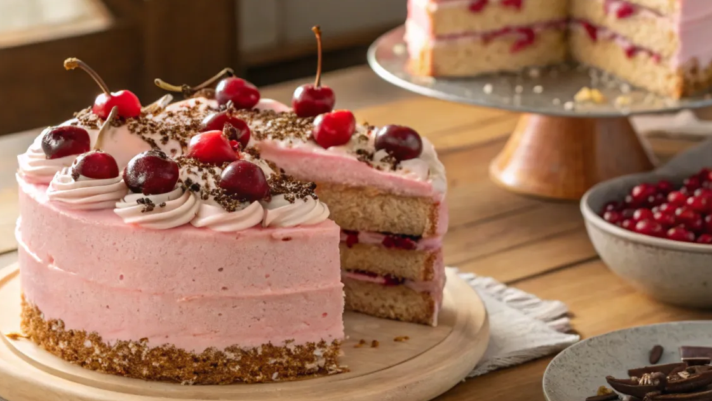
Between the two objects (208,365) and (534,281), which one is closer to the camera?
(208,365)

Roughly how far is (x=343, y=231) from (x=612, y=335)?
0.48 m

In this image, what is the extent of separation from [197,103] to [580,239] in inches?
32.3

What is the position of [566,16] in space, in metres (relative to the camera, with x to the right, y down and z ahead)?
(0.52, -0.46, 3.18)

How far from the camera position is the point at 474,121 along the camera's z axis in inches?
128

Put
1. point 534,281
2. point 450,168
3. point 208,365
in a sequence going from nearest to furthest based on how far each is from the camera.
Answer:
point 208,365 < point 534,281 < point 450,168

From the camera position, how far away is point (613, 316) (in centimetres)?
221

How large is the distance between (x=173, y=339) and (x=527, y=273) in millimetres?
780

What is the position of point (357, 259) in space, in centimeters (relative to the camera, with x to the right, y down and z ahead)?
(0, 10, 216)

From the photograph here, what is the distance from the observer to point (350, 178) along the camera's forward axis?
209 centimetres

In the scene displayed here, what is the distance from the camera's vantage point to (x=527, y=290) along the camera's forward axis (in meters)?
2.32

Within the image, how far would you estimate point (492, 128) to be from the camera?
3192 mm

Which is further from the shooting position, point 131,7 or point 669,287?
point 131,7

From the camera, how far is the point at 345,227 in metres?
2.14

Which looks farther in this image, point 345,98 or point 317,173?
point 345,98

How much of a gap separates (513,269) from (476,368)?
0.44 metres

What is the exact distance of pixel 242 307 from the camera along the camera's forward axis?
186cm

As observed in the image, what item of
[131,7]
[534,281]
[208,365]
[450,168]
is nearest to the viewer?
[208,365]

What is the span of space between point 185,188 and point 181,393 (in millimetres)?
286

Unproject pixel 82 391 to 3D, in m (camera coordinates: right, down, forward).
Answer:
(-0.38, 0.27, 1.83)

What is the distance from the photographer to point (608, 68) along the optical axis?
306 cm

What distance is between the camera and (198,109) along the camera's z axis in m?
2.18

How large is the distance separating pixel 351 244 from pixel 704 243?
60cm
